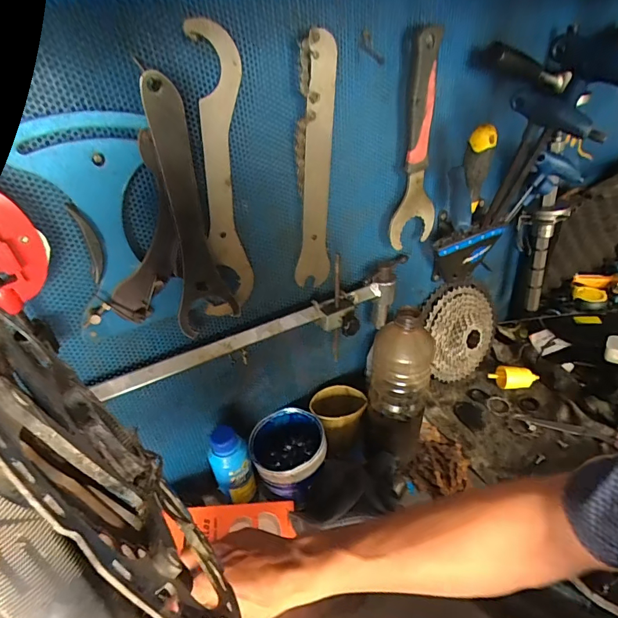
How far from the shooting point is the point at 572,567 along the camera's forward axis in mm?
338

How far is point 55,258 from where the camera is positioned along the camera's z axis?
36.3 cm

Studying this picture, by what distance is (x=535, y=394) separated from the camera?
0.72m

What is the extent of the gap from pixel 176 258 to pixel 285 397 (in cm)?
28.9

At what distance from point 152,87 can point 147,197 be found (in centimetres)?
9.4

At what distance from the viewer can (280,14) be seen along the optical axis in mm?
369

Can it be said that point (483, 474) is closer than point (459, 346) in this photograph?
Yes

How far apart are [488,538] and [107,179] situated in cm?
44.3

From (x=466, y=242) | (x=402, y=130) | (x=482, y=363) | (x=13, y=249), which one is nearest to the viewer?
(x=13, y=249)

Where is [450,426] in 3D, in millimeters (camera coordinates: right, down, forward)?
(226, 188, 668)

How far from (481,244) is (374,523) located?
16.06 inches

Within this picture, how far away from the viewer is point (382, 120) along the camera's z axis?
0.47 m

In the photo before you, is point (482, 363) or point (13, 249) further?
point (482, 363)

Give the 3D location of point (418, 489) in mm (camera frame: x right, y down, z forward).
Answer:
(155, 257, 592)

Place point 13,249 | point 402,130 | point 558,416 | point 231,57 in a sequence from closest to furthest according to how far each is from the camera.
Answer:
1. point 13,249
2. point 231,57
3. point 402,130
4. point 558,416

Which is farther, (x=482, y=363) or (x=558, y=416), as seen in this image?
(x=482, y=363)

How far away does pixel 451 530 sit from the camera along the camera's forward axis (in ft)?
1.21

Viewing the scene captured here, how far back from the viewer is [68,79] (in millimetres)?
312

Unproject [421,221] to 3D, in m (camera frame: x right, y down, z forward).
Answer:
(0.154, -0.119, 0.567)

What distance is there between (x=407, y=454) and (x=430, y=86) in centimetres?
49.5

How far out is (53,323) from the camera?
0.38 m

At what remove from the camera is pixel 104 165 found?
0.34 m

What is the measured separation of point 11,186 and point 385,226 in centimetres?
40.0
